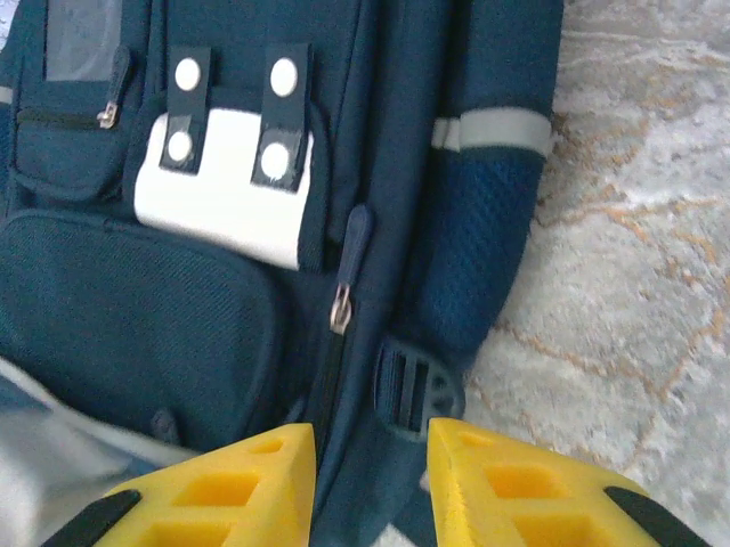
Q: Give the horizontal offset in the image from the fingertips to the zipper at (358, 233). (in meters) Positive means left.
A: +0.004
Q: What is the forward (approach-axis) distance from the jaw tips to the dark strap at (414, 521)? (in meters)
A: 0.055
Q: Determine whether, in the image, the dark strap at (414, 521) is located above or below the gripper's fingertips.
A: below
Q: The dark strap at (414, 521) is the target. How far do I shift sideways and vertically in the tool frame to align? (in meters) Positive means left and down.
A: [-0.019, +0.106]
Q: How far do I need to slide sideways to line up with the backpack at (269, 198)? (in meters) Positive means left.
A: +0.041
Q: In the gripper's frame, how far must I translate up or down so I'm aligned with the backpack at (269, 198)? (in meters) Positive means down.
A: -0.021
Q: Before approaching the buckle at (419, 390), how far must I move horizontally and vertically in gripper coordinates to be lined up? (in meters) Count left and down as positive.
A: [-0.016, +0.029]
